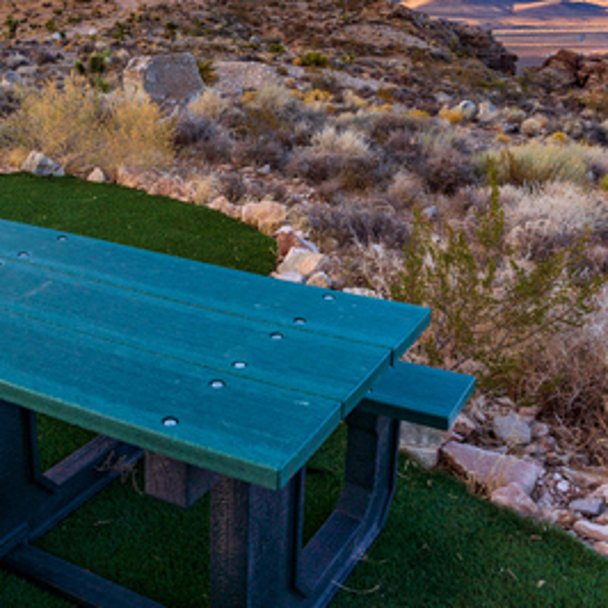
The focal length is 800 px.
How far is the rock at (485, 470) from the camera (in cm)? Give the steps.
Edges: (441, 455), (539, 480)
True span ≈ 40.9 cm
Span in the image = √((539 - 441)² + (480 - 455)²) = 101 px
Depth = focal length · true span / span in the image = 800 · 40.9 / 101 = 324.0 cm
